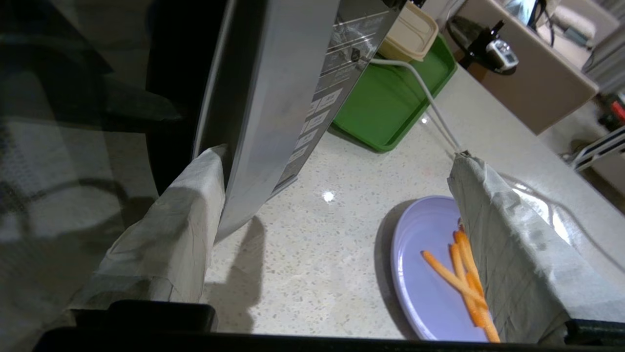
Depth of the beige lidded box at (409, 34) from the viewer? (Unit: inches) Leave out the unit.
18.7
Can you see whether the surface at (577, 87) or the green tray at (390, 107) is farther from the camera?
surface at (577, 87)
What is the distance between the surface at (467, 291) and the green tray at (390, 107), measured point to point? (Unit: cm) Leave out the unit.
25.1
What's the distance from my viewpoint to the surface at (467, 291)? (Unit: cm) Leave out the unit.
33.7
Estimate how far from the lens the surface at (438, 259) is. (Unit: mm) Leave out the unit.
352
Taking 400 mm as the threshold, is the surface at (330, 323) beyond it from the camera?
No.
